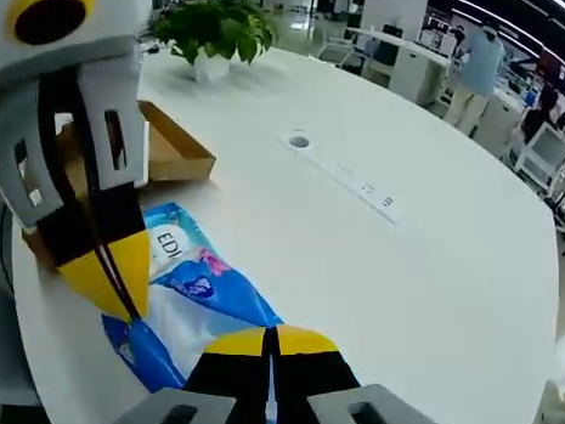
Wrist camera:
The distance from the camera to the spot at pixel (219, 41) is 575 mm.
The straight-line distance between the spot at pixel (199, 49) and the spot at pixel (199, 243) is 600 mm.
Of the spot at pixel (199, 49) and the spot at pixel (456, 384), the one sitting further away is the spot at pixel (199, 49).
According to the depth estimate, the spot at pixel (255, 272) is 305 mm from the camera.
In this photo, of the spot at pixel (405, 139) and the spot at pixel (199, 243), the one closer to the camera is the spot at pixel (199, 243).
